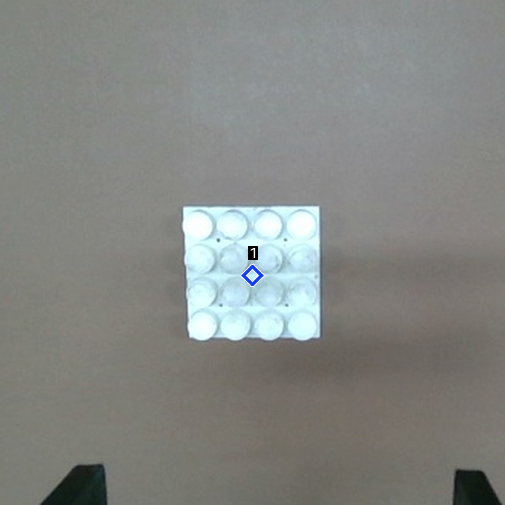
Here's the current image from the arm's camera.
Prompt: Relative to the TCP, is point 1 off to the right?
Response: No.

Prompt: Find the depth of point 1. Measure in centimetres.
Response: 55.6 centimeters.

